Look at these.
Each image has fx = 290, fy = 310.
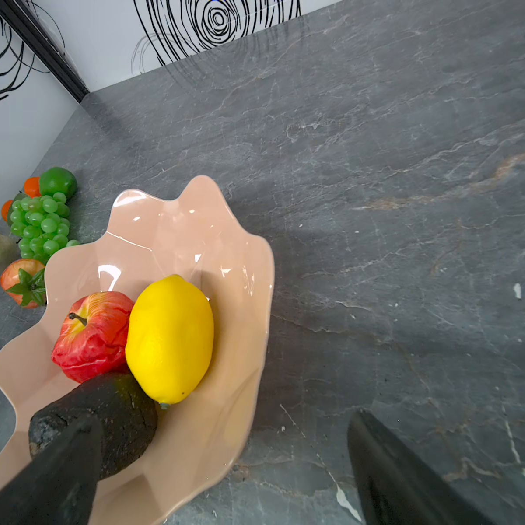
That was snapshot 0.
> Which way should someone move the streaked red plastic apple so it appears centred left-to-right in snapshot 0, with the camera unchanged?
Right
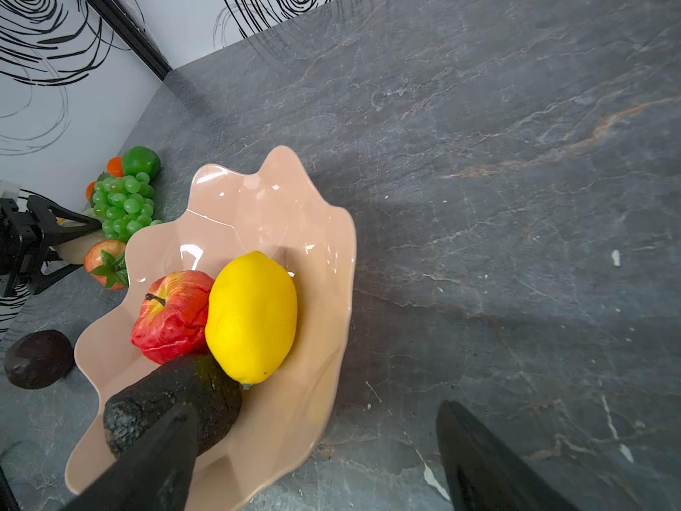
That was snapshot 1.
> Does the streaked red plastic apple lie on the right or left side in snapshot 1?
Left
